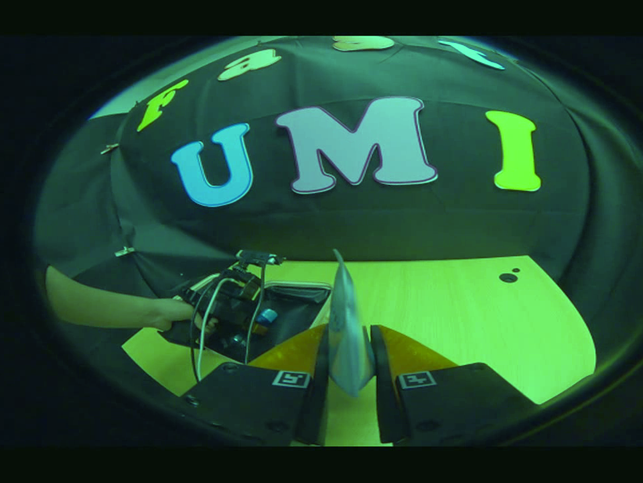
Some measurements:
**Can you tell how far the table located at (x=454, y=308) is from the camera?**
35.4 cm

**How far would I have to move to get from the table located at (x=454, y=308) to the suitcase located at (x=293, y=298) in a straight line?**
38.7 cm

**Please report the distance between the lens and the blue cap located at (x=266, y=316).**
43.4 cm

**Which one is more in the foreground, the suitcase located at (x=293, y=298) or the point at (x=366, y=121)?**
The point at (x=366, y=121)

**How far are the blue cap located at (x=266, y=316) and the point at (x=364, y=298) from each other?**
24.5 cm

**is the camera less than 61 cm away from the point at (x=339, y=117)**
Yep

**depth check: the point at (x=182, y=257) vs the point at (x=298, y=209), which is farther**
The point at (x=182, y=257)

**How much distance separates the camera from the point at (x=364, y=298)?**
48.0 cm

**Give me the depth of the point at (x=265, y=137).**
46.4 cm

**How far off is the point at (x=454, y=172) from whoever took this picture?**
38.4 cm

